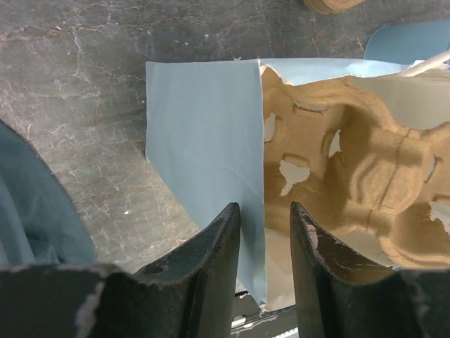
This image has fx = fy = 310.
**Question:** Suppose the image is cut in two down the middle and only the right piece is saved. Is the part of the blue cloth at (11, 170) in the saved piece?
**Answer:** no

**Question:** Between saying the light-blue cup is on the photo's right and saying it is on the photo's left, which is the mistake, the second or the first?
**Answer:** the second

